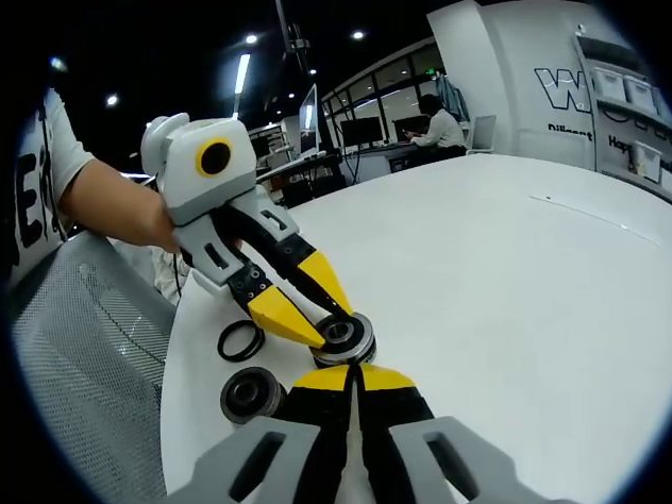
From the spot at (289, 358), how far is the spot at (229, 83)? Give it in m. 4.094m
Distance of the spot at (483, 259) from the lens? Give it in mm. 183mm
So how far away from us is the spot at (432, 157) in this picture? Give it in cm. 181.4cm
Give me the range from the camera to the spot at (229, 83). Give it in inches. 101.2in
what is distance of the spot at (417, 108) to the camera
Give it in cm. 294.2cm
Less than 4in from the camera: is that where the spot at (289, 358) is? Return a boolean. false
